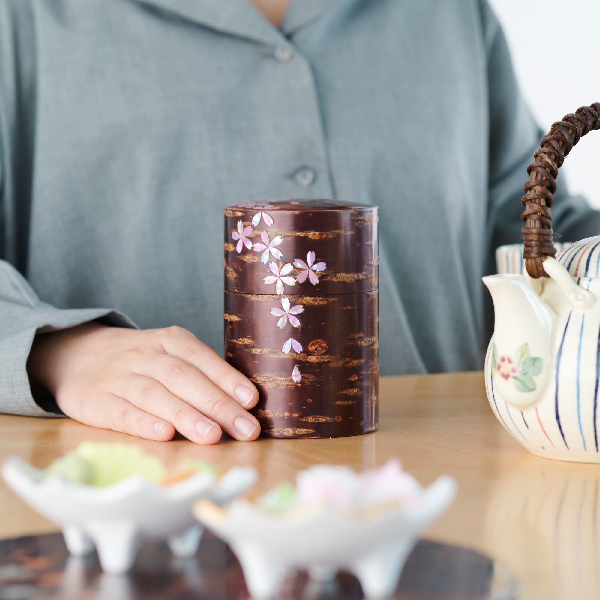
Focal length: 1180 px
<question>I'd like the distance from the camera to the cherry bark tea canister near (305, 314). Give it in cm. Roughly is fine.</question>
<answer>59 centimetres</answer>
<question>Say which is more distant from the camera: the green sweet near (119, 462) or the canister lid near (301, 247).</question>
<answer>The canister lid</answer>
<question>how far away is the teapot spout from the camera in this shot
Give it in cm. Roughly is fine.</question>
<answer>53 centimetres</answer>
